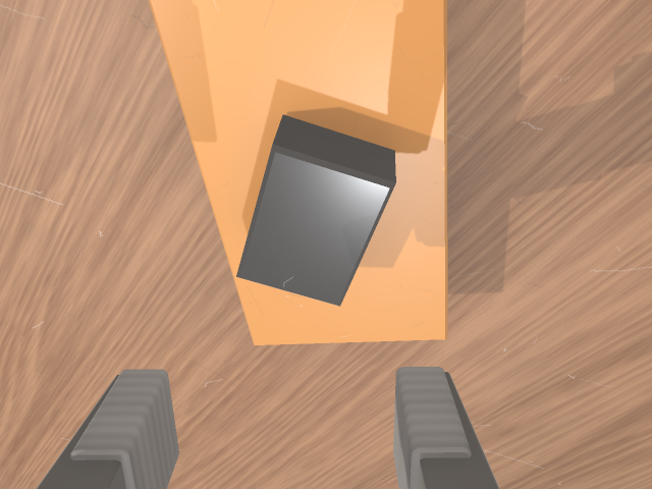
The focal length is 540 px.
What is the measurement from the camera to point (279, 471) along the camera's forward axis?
0.949 ft

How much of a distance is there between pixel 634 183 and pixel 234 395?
18.5cm

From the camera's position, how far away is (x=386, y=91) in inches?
5.21

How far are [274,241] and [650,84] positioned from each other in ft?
0.37

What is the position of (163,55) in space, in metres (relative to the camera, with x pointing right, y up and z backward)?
(-0.047, 0.055, -0.159)

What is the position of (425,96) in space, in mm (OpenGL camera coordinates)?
(24, 36, -132)

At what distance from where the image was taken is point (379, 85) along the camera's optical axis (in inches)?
5.18

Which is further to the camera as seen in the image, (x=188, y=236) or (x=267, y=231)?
(x=188, y=236)

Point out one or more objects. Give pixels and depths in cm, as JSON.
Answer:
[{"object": "box", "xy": [341, 90], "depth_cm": 13.3}, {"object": "block", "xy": [316, 210], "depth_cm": 13.2}]

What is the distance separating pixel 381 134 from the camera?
0.14 meters

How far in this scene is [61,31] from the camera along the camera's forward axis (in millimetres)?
157

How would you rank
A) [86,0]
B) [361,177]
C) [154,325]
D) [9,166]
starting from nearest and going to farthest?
1. [361,177]
2. [86,0]
3. [9,166]
4. [154,325]

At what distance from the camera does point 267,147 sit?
0.473ft

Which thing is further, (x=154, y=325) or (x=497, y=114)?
(x=154, y=325)

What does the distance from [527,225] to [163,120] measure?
0.407 feet

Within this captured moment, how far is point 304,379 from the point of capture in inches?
9.53

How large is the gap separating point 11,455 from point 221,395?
0.14m

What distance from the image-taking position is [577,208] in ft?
0.58
